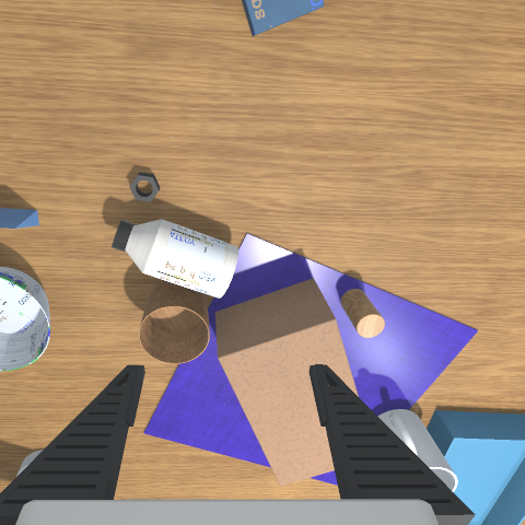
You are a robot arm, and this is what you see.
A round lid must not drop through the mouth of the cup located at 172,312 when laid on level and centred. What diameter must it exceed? Roughly 0.07 m.
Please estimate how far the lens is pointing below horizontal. Roughly 63 deg.
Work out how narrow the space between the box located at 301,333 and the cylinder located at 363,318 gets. Roughly 0.02 m.
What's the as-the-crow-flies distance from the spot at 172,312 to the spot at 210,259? Roughly 0.11 m.
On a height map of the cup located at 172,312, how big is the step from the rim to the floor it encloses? Roughly 0.06 m.
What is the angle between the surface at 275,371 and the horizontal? Roughly 0 deg.
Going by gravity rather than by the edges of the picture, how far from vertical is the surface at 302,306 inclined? Roughly 0 deg.
